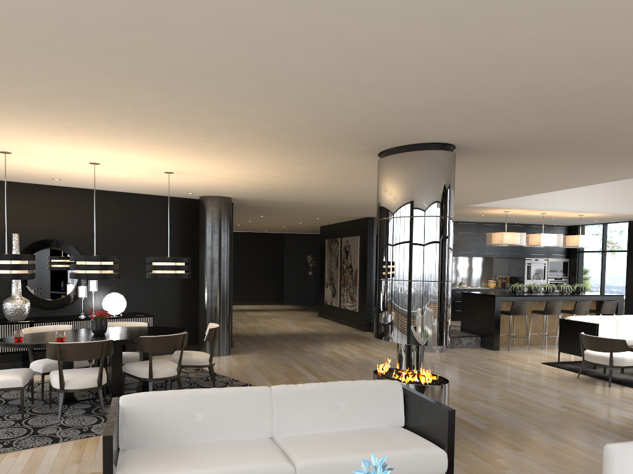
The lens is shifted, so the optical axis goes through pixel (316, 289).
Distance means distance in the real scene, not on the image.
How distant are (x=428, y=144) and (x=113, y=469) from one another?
3703 mm

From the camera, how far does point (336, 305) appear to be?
14936mm

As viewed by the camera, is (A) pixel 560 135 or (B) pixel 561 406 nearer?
(A) pixel 560 135

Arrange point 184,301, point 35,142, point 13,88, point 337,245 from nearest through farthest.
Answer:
point 13,88
point 35,142
point 184,301
point 337,245

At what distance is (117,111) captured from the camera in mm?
4030

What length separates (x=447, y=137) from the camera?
4.71 metres

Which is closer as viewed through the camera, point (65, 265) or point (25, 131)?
point (25, 131)

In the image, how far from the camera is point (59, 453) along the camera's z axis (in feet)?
15.1

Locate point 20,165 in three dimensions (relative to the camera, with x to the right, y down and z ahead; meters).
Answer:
(-3.51, -1.47, 6.48)

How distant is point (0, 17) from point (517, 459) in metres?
4.65

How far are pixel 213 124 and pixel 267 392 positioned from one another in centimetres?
220

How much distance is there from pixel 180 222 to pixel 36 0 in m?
7.28

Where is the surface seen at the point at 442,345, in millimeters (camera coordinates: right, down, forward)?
(1154, 516, 5007)

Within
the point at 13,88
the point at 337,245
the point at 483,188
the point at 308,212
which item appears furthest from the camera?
the point at 337,245

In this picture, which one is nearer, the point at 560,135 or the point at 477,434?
the point at 560,135

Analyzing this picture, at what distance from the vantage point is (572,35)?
2.58m

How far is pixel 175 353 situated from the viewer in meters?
7.01

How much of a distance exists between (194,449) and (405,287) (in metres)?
2.55

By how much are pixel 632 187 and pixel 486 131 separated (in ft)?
28.1

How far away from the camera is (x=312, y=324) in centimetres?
1430

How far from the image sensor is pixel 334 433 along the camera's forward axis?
3.67 m

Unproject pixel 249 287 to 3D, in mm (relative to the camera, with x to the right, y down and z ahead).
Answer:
(-2512, -48, 20440)

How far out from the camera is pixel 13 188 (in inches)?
309
